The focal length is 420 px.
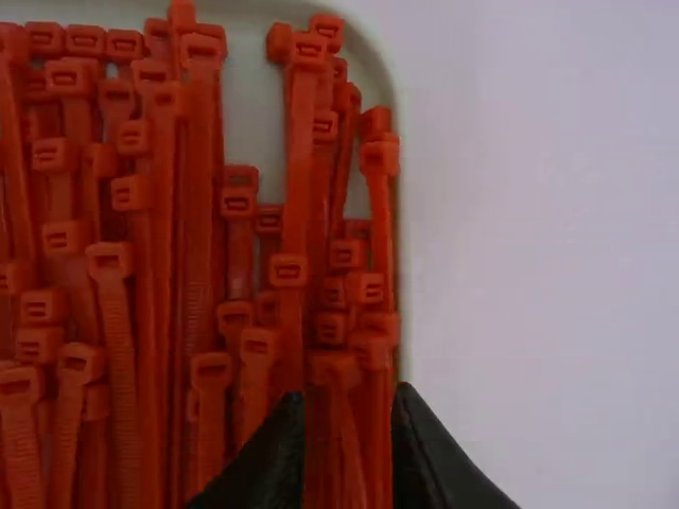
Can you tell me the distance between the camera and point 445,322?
129 mm

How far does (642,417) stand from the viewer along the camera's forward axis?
14.1cm

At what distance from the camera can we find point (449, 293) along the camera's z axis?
13.0 cm

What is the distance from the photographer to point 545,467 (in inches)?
5.28

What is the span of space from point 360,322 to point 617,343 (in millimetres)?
97

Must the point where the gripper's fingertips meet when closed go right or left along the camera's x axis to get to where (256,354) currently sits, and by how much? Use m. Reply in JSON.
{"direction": "left", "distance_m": 0.022}

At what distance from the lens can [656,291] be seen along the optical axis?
14.4cm

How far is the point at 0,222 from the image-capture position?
0.099 m

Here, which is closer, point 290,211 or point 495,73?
point 290,211

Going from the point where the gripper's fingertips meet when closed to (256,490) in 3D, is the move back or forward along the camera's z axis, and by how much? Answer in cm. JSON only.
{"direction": "back", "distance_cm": 4.0}

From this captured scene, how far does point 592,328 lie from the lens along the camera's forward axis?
0.456ft

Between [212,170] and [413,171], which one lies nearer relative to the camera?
[212,170]

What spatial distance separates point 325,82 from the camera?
4.42 inches

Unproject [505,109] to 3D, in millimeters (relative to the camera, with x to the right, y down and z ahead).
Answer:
(52, -49, 136)

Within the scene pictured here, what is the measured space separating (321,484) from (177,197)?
8.1 centimetres

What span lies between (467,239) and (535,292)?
0.029 metres

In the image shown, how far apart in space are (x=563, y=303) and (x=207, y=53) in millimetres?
130

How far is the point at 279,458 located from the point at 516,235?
0.104m

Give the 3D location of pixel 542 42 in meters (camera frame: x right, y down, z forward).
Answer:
(0.066, -0.073, 0.139)

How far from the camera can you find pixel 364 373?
0.102 meters

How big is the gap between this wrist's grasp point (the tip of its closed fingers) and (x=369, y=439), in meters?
0.014

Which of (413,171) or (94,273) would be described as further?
(413,171)

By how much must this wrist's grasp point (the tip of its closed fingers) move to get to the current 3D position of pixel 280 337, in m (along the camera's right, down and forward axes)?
(-0.017, -0.015, 0.006)

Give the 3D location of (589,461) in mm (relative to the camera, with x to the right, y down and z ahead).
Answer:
(80, 68, 137)

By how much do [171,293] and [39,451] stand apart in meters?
0.044
